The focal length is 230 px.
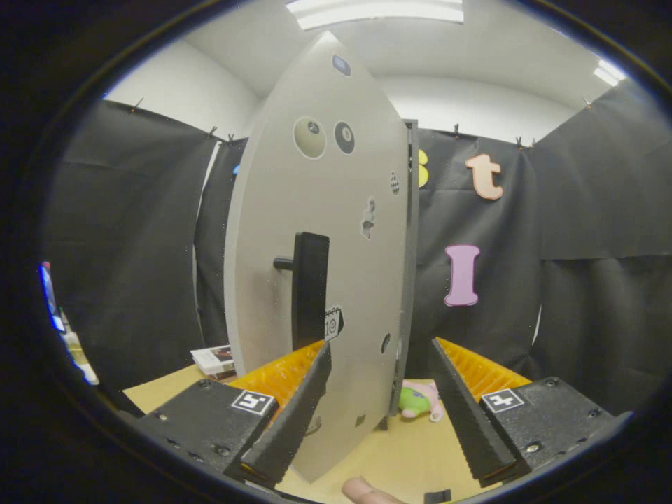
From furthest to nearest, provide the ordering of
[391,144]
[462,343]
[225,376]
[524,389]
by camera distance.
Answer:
[462,343] > [225,376] > [391,144] > [524,389]

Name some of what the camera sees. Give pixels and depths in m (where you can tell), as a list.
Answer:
- green-and-pink toy (421, 401): 0.545 m
- table (388, 455)
- cabinet door (330, 231)

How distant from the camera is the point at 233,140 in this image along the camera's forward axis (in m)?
1.18

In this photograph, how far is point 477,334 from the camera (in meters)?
0.83

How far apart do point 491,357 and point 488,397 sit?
1107 millimetres

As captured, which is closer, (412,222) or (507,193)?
(412,222)

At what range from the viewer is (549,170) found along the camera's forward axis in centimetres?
61.7

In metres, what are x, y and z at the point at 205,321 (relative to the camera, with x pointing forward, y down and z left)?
(1.111, 0.458, 0.797)

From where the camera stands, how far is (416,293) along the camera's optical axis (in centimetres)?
94.3

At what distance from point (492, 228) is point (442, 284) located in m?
0.38

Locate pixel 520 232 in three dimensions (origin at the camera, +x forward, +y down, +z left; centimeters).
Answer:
(77.8, -10.8, -83.8)

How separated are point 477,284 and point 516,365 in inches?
22.73

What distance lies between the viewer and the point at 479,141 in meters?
0.86

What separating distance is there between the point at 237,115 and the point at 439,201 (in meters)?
1.80

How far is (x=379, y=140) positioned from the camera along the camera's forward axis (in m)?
0.34

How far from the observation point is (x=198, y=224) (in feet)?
3.73

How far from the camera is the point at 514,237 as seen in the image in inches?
31.19

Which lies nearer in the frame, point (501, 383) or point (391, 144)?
point (501, 383)
